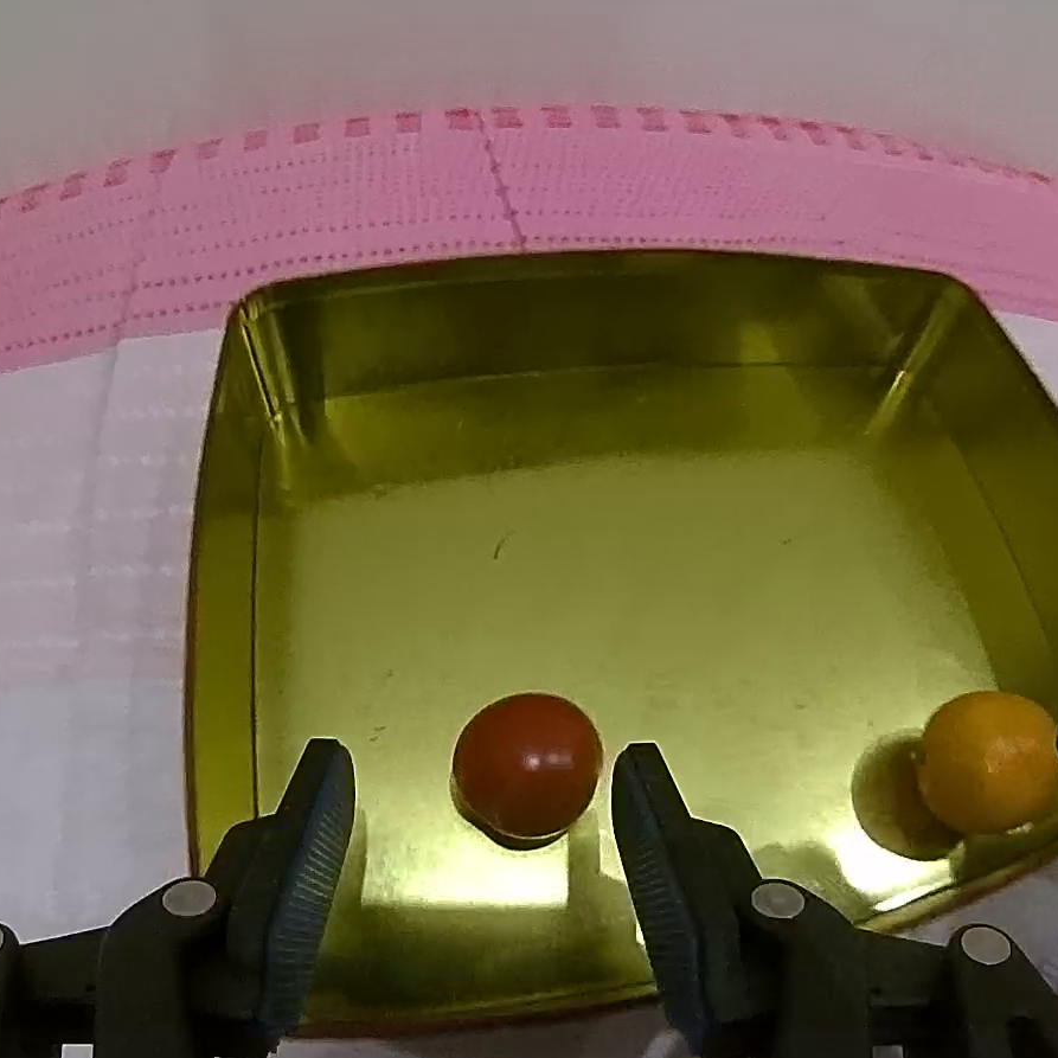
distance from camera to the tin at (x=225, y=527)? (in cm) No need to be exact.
Along the camera's viewing axis, the tin at (x=225, y=527) is 16 centimetres out.

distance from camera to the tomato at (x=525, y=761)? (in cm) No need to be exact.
Relative to the camera, the tomato at (x=525, y=761) sits at a depth of 14 centimetres.

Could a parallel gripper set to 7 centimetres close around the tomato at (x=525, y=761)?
yes

